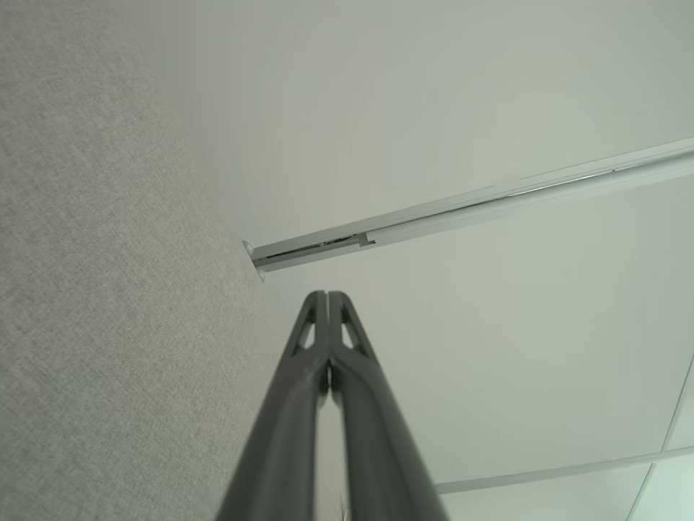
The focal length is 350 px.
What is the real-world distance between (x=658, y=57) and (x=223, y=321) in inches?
32.83

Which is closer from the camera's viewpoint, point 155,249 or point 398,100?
point 155,249

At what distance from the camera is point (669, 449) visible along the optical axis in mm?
1154

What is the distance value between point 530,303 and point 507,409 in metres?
0.391

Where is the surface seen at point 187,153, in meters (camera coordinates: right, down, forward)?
(-0.170, -0.115, 0.374)

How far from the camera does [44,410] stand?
5.67 inches

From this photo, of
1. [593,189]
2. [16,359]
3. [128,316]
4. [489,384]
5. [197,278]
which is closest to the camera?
[16,359]

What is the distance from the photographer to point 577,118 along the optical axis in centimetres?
66.3

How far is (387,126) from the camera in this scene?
651mm

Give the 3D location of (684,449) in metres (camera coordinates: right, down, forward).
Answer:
(1.160, 0.644, 1.150)

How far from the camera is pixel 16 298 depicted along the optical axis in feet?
0.484

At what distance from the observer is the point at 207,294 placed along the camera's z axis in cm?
31.1

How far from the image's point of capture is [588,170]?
713 mm

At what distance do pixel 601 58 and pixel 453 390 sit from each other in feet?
2.694

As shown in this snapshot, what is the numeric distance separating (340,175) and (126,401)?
56.5cm

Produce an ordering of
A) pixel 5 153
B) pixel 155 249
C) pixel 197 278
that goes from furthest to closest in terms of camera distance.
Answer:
1. pixel 197 278
2. pixel 155 249
3. pixel 5 153

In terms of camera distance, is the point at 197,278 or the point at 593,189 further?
the point at 593,189

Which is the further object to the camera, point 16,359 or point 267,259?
point 267,259

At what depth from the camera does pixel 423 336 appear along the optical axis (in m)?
0.890

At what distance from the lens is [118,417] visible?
0.588 ft

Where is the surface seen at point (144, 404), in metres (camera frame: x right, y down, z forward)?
(-0.121, 0.086, 0.200)

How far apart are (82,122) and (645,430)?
1.621 meters

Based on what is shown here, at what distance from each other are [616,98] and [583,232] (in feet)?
0.886
